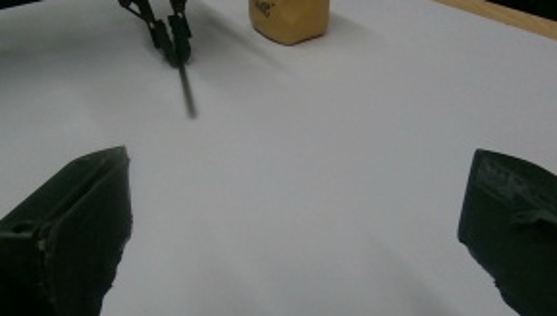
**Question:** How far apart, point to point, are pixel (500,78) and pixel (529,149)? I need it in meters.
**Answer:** 0.094

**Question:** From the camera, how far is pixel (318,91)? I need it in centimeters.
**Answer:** 34.0

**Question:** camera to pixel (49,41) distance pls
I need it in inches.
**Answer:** 16.7

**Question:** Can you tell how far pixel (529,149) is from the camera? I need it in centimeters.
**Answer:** 28.1

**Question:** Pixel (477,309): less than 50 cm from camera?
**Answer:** yes

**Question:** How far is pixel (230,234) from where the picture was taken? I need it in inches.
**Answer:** 9.0

